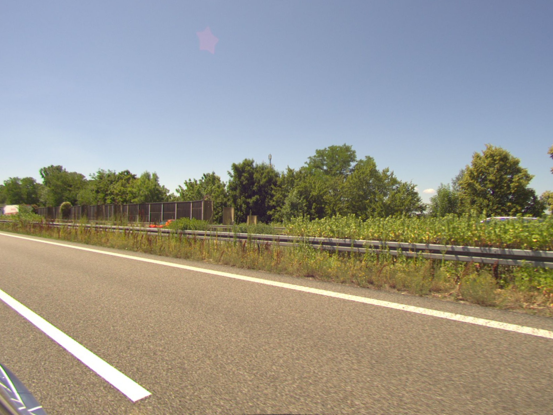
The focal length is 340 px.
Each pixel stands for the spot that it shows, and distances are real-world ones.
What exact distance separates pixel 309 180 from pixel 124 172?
4775cm

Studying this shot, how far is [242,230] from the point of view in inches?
471

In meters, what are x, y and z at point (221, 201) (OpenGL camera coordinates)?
(-7.46, 0.84, -46.92)

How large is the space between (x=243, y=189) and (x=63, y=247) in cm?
3132

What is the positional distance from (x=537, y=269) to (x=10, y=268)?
1144 cm

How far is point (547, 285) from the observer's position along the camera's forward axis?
80.6 inches

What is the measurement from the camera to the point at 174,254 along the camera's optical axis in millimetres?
11742

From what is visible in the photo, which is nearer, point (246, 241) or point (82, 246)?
point (246, 241)

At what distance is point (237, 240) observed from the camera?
1159 cm

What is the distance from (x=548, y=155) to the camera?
82.9 ft

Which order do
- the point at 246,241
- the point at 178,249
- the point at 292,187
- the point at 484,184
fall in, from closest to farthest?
the point at 246,241
the point at 178,249
the point at 484,184
the point at 292,187

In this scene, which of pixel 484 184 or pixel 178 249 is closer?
pixel 178 249

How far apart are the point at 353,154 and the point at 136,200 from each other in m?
38.0

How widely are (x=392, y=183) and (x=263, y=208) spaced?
16.9 meters

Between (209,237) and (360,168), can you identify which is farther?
(360,168)

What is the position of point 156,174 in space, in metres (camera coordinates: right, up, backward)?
(-23.50, 6.31, -67.63)

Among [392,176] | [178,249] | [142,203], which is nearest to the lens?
[178,249]

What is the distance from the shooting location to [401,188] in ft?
117

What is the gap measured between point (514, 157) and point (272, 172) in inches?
1097

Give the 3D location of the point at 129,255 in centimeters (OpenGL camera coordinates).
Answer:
(-507, -161, -1192)

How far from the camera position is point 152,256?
11896mm

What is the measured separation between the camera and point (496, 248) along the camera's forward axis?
6569 millimetres

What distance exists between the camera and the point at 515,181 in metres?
26.0
